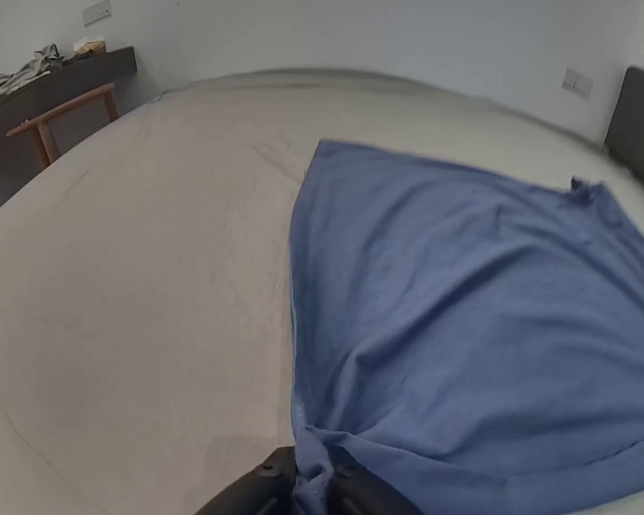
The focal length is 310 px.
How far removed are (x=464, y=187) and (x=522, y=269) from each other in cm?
17.6

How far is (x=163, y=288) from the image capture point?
0.809 feet

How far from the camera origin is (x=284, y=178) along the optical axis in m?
0.403

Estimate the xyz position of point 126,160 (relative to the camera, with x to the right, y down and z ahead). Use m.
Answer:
(-0.356, -0.196, 0.488)

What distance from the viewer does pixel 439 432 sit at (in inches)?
5.80

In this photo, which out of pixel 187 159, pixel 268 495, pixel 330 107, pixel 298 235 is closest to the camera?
pixel 268 495

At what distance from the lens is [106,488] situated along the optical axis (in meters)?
0.119

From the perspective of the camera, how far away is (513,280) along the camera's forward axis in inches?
10.47

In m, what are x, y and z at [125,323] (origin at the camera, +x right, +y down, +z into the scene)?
(-0.161, 0.048, 0.216)

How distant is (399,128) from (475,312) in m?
0.493

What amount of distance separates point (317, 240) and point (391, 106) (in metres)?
0.646

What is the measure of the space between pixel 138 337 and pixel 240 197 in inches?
8.29

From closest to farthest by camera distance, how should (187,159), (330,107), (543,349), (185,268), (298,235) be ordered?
(543,349), (185,268), (298,235), (187,159), (330,107)

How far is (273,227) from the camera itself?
31.6cm

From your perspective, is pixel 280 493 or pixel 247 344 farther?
pixel 247 344

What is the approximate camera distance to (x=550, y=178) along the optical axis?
0.530 m

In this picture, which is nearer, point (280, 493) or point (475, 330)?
point (280, 493)

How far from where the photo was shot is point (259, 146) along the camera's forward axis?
1.612ft

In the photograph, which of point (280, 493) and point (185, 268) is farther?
point (185, 268)

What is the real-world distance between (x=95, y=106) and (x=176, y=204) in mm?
1215

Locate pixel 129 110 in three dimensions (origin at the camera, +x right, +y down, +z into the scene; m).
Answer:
(-0.950, -0.800, 1.288)

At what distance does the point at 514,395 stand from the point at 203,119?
75.6 centimetres

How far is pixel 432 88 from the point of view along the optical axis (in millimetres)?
1113
